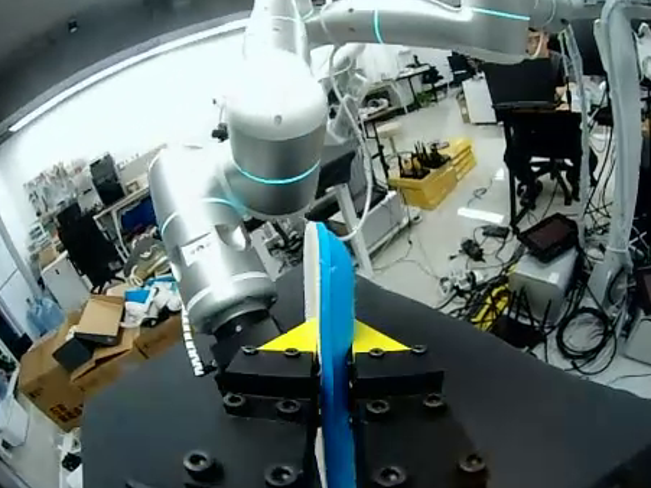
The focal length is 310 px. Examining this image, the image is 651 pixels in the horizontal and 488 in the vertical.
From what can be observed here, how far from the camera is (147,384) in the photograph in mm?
480

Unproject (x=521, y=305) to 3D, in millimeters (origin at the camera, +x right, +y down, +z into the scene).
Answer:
(745, 257, 982)

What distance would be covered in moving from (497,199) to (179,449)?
7.566ft

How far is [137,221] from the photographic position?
3573 mm

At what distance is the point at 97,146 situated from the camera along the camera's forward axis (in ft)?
10.942

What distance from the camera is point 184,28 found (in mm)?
3117

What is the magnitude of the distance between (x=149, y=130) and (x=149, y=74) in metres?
0.860

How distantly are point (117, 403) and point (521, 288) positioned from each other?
4.126ft

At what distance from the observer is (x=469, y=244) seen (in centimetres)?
164.5

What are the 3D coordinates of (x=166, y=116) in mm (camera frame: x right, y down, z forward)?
(-2360, -1804, 3758)

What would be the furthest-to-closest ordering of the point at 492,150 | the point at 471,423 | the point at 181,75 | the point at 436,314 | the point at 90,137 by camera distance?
the point at 181,75, the point at 90,137, the point at 492,150, the point at 436,314, the point at 471,423

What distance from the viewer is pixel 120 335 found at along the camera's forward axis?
1.082 m

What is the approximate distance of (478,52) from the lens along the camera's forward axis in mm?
370

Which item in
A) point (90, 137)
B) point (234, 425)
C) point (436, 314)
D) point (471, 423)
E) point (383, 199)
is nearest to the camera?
point (234, 425)

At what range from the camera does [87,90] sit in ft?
9.694

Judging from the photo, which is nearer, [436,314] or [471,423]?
[471,423]

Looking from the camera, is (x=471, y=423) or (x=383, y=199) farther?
(x=383, y=199)

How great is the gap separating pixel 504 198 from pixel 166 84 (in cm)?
449.6

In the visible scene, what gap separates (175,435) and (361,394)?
46.1 cm

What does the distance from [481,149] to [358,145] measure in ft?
5.774

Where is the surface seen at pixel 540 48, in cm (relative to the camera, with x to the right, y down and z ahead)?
(120.9, -105.7, 112.0)

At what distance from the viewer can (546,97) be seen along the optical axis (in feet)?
3.246

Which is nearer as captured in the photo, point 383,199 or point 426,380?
point 426,380
